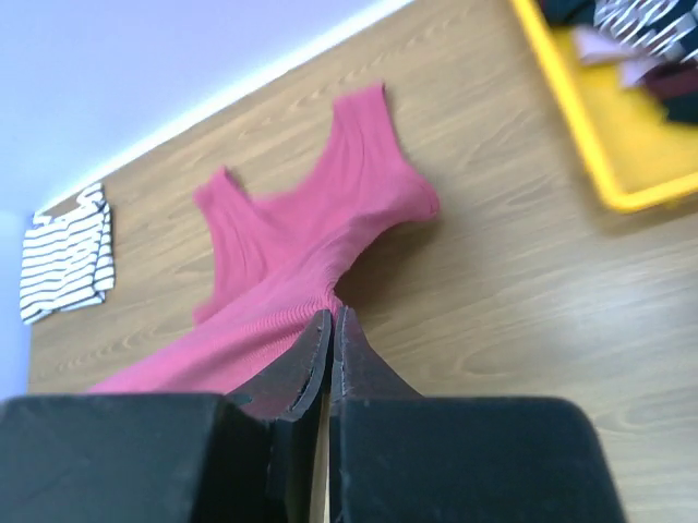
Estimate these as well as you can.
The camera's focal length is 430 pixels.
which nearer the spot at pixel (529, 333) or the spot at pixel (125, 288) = The spot at pixel (529, 333).
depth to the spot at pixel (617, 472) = 338 mm.
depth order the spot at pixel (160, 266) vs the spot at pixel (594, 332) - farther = The spot at pixel (160, 266).
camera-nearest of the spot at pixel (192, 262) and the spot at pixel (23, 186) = The spot at pixel (192, 262).
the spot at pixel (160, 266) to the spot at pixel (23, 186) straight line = 370 mm.
